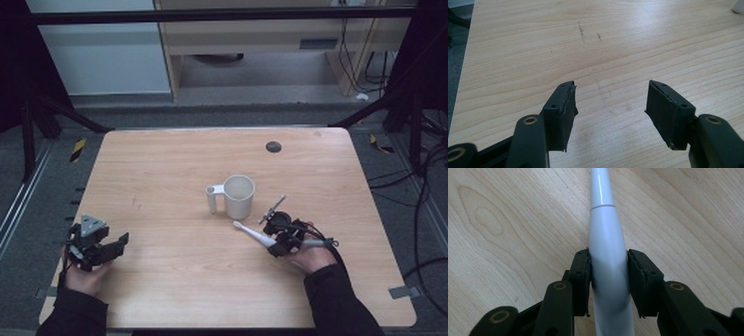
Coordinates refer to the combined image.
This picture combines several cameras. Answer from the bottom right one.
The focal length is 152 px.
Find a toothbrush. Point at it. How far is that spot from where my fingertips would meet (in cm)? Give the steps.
Where the fingertips would meet: pixel (607, 260), depth ≈ 11.2 cm
Toothbrush: pixel (606, 248), depth ≈ 8.5 cm
Ahead = object depth - fingertip depth = 8.5 - 11.2 = -2.7 cm
Right of the fingertips ≈ -0.3 cm
Down from the fingertips ≈ -0.8 cm
Distance = √(ahead² + right² + down²) = √((-2.7)² + (-0.3)² + (-0.8)²) = 2.8 cm
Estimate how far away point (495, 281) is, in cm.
11.0
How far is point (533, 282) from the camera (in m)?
0.111
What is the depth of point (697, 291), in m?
0.114
